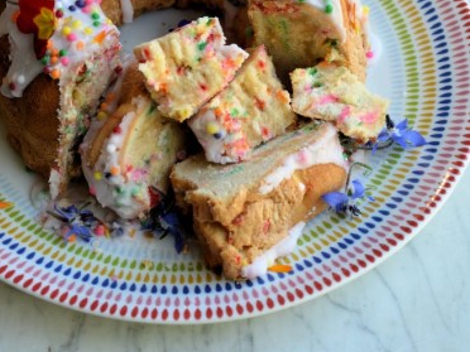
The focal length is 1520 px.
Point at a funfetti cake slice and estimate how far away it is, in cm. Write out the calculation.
Pixel: (259, 197)
Edges: (197, 237), (340, 145)
Size in pixels = √((340 - 197)² + (237 - 145)²) = 170 px
Actual size ≈ 9.1 cm
Depth = focal length · actual size / size in pixels = 1520 · 9.1 / 170 = 81.4 cm
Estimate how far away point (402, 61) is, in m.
0.908
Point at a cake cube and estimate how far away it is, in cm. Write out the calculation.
Pixel: (244, 111)
Edges: (207, 159), (274, 71)
Size in pixels = √((274 - 207)² + (159 - 71)²) = 111 px
Actual size ≈ 6.1 cm
Depth = focal length · actual size / size in pixels = 1520 · 6.1 / 111 = 83.5 cm
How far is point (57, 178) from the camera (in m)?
0.842
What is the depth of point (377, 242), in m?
0.805
